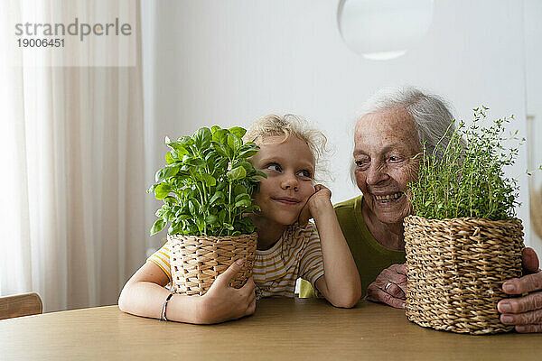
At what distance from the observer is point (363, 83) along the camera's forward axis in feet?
9.08

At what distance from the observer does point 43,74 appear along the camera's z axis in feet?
7.39

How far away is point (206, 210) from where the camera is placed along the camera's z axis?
96 centimetres

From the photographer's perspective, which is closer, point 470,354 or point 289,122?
point 470,354

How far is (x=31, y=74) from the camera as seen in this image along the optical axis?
2.21m

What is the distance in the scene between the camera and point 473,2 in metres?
2.60

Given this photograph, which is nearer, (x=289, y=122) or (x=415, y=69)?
(x=289, y=122)

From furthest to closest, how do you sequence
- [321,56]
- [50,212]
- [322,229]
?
[321,56], [50,212], [322,229]

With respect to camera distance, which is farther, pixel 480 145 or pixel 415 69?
pixel 415 69

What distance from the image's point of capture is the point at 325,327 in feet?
3.08

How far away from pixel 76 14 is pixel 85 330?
6.25 ft

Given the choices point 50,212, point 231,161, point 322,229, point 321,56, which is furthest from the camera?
point 321,56

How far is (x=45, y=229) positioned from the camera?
2.26 meters

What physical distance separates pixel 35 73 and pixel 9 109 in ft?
0.70

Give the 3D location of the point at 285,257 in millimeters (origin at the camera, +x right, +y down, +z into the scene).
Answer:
(35, 180, 1271)

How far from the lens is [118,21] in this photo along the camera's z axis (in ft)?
8.96

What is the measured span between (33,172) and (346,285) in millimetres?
1591

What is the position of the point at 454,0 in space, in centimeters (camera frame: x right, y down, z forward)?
(88, -86, 262)

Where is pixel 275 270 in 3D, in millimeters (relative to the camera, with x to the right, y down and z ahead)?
(11, 205, 1244)

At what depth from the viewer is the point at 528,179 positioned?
8.23ft

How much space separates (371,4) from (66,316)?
2.19 meters

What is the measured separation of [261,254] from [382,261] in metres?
0.40

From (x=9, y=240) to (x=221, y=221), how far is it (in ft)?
4.86
